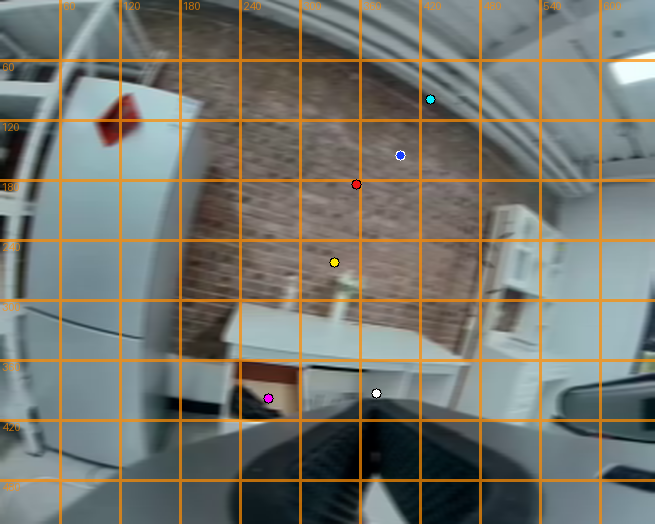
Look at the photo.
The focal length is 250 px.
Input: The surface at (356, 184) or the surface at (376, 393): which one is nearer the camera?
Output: the surface at (376, 393)
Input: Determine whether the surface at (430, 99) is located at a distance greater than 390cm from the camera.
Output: no
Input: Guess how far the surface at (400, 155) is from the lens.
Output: 163cm
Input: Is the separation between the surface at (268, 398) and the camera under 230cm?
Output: yes
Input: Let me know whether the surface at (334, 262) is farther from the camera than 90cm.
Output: yes
